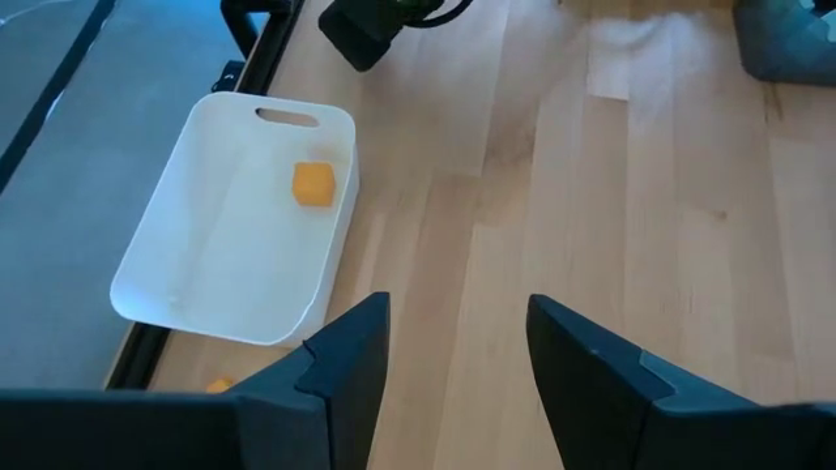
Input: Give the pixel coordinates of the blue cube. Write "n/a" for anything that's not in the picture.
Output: n/a
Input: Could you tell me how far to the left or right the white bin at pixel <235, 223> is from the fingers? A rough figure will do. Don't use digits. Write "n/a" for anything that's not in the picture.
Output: left by nineteen centimetres
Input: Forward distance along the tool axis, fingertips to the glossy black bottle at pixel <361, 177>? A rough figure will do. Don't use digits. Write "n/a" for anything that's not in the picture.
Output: n/a
